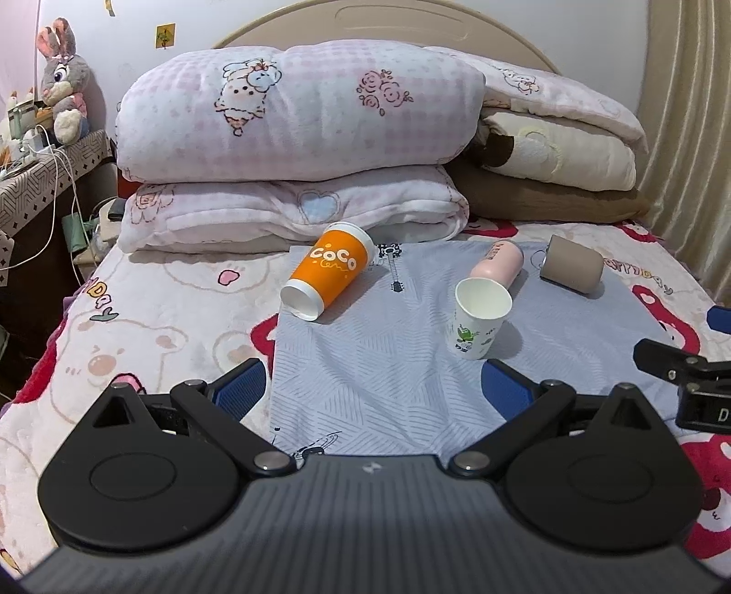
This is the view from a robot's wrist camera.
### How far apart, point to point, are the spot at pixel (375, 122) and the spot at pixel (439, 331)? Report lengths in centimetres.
My estimate is 30.7 cm.

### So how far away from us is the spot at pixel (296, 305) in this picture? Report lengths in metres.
About 0.421 m from the camera.

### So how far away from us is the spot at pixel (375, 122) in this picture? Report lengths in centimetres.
It's about 45.8 cm away.

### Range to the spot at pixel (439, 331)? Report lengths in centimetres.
Estimated at 41.3 cm.

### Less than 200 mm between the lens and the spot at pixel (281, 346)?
Nope.

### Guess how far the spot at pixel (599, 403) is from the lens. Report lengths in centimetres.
About 8.0 cm.

